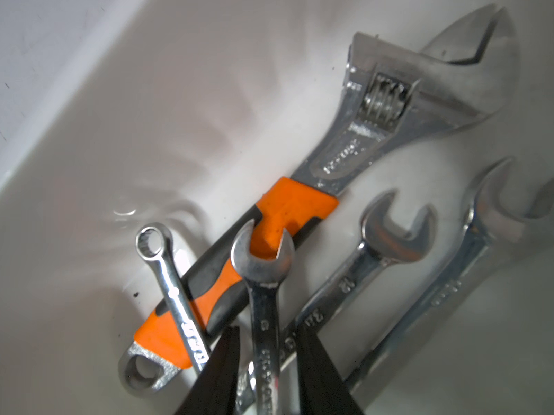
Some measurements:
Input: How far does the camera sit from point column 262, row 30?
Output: 9.3 centimetres
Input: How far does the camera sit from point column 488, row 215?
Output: 9.4 centimetres
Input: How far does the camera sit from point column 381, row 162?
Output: 9.7 centimetres
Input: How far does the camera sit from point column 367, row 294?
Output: 10.0 centimetres
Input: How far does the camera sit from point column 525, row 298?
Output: 9.5 centimetres
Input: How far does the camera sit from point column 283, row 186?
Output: 9.0 centimetres
